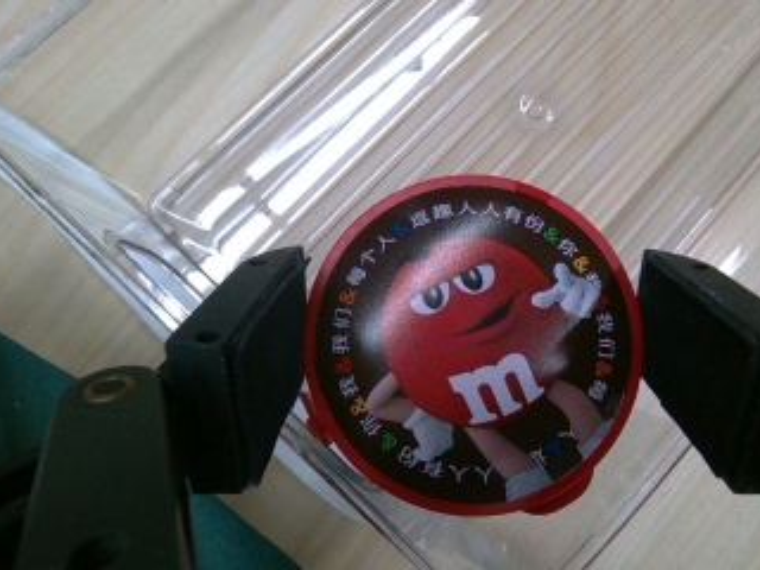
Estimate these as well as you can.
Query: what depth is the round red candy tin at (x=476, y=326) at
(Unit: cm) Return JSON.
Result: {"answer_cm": 8.7}
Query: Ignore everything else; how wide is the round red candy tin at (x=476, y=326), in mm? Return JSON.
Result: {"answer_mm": 57}
